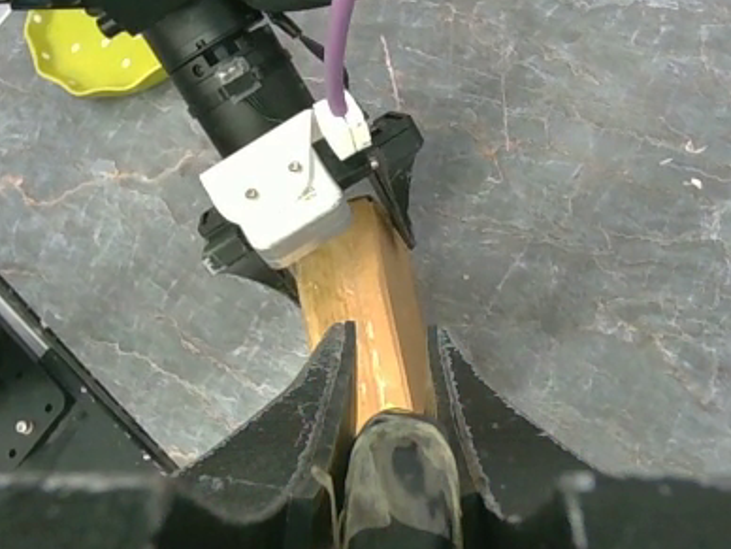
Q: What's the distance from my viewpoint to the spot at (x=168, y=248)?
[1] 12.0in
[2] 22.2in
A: [2]
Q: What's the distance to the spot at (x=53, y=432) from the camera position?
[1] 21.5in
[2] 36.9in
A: [1]
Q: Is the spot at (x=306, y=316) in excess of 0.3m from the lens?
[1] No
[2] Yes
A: [2]
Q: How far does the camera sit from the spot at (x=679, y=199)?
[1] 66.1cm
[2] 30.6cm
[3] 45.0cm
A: [3]
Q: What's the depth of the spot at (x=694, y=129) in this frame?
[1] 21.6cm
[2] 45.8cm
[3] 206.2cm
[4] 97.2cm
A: [2]
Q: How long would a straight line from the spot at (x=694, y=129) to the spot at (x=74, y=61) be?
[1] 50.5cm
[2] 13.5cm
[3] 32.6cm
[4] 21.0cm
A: [1]
